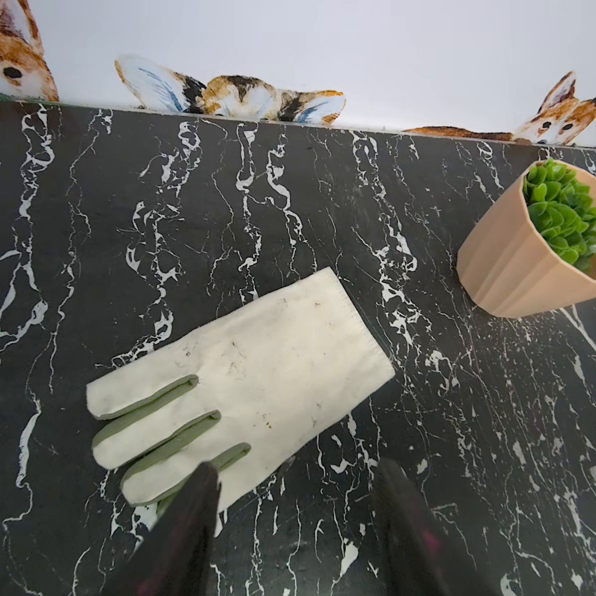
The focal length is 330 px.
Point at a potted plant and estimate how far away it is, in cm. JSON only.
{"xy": [554, 249], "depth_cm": 30.9}
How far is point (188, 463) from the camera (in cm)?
26.2
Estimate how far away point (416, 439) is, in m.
0.323
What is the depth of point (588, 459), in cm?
35.4
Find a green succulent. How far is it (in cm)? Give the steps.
Pixel: (563, 216)
Edge pixels: (540, 234), (589, 195)
Apparent span = √((589 − 540)² + (234 − 195)²) = 63 px
Physical span ≈ 5.9 cm
Distance = focal length × physical span / apparent span = 330 × 5.9 / 63 = 30.9 cm
